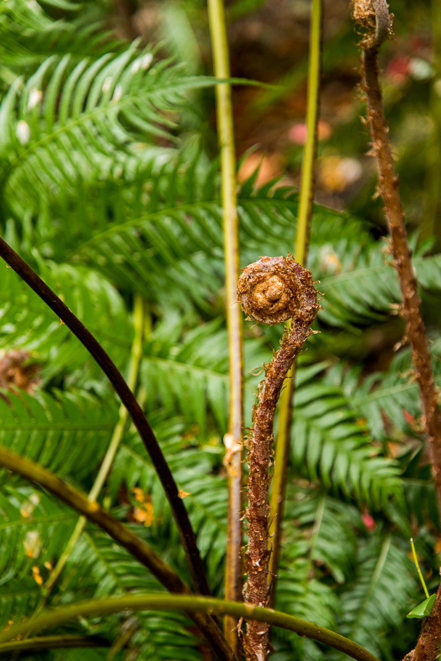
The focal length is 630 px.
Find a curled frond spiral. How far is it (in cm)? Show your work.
Pixel: (277, 291)
Edges: (238, 281), (317, 303)
Apparent size = sqrt((317 - 238)^2 + (303 - 281)^2) = 82 px
True size: about 3.0 cm
Distance from the camera = focal length * true size / apparent size = 630 * 3.0 / 82 = 23.0 cm
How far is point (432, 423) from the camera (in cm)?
29.6
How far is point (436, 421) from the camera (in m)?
0.297
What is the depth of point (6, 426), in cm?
32.9
